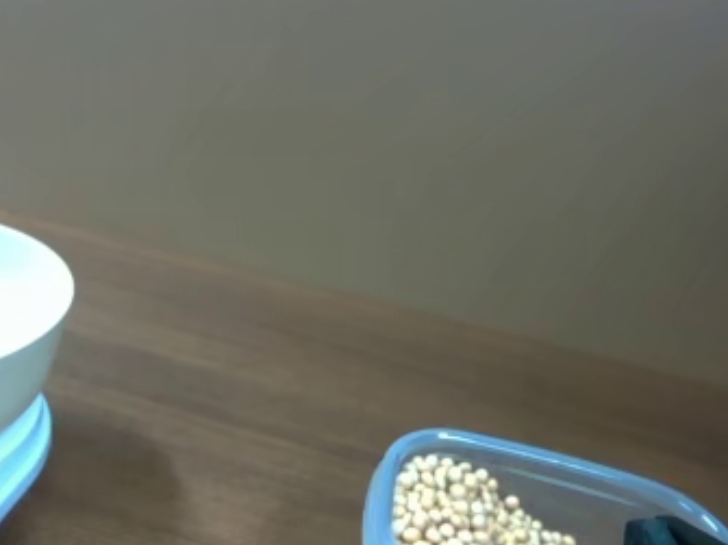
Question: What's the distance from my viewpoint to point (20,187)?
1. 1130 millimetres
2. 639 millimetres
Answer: 2.

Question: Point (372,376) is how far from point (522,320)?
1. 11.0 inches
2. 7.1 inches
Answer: 2.

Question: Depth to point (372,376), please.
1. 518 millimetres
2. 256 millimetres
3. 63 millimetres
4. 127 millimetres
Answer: 1.

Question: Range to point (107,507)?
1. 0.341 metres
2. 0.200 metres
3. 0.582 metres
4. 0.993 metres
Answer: 1.

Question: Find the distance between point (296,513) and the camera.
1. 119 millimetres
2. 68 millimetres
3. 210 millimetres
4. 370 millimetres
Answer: 4.

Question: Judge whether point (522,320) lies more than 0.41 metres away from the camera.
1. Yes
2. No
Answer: 1.

